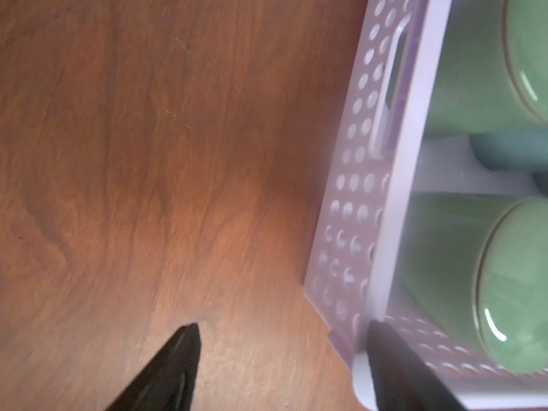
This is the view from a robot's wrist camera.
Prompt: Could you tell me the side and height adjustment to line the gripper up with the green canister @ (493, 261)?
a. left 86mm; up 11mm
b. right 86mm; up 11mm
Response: b

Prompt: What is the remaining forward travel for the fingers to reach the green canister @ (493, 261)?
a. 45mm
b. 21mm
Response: b

